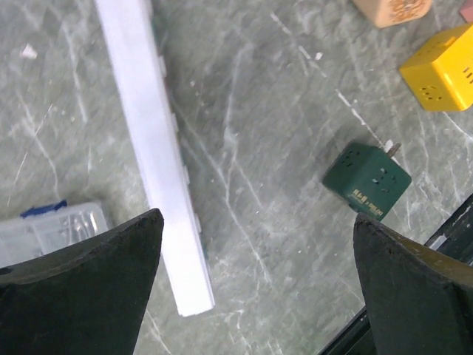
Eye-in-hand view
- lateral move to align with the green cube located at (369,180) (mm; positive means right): 96
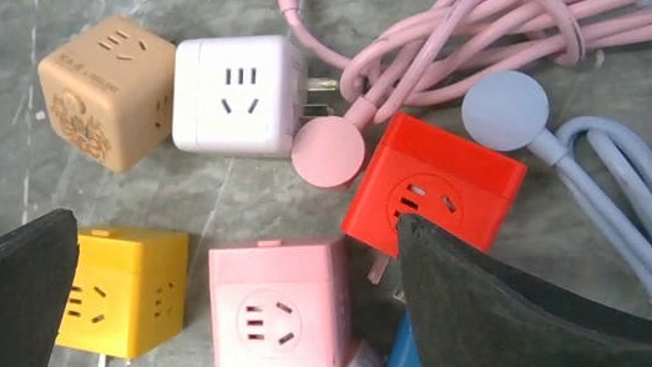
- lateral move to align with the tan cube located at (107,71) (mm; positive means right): -69
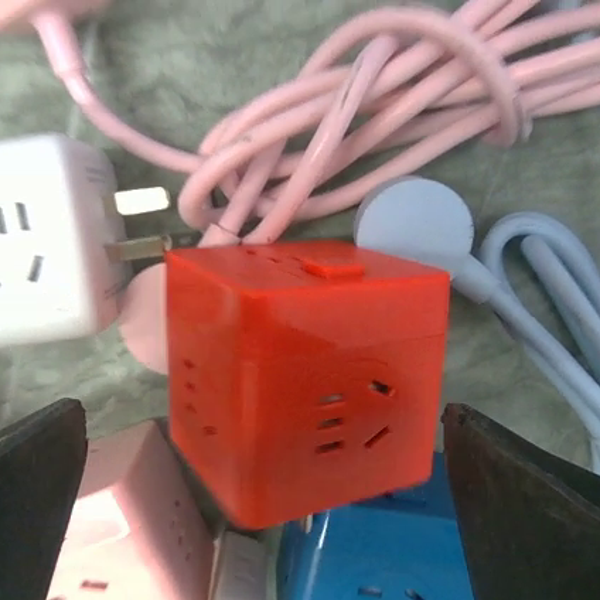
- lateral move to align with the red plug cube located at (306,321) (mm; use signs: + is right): 10
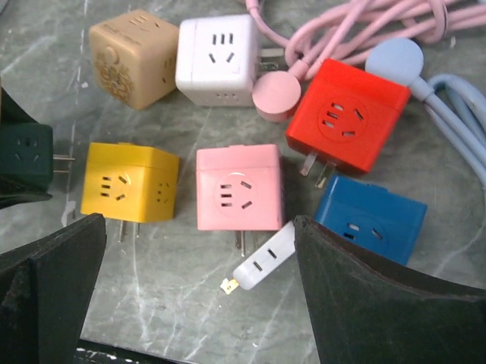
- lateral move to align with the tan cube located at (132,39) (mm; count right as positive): -54
